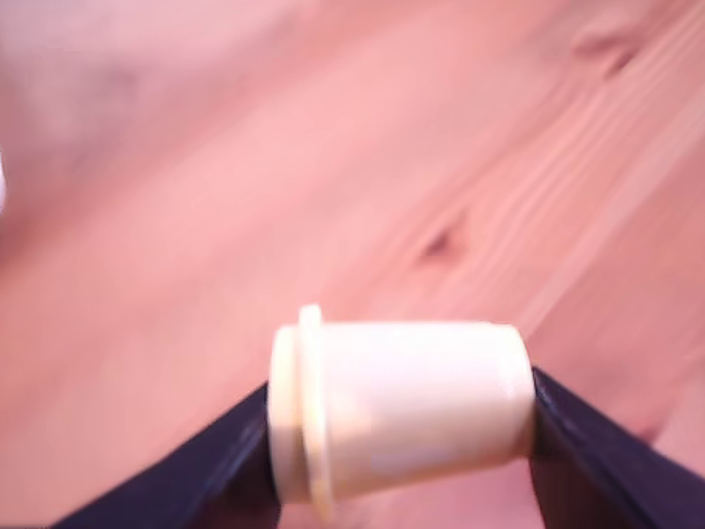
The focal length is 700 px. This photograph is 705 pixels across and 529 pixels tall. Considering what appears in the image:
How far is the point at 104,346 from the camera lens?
21.7 centimetres

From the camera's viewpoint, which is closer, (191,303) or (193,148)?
(191,303)

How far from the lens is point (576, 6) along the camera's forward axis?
34.0cm

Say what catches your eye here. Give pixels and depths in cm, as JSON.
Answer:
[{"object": "cream capsule", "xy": [399, 410], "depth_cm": 10.5}, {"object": "table", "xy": [527, 93], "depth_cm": 29.7}]

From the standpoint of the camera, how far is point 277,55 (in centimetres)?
30.9

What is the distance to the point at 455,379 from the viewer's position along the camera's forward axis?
0.109 metres

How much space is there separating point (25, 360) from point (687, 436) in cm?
19.5

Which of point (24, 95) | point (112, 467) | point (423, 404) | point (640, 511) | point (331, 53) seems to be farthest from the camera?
point (331, 53)

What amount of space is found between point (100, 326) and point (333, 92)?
13.6 cm

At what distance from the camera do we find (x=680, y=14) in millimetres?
339

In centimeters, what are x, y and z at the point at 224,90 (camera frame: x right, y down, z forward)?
(-5.3, -7.3, 29.2)

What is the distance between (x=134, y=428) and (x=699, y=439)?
161 millimetres

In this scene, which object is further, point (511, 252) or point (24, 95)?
point (24, 95)

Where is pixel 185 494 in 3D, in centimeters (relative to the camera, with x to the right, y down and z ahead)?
(-2.0, 2.8, 8.7)

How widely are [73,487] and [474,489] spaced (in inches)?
4.20

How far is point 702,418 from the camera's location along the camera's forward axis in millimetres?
206

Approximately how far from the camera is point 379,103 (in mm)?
290

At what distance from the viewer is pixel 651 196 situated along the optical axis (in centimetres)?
26.1
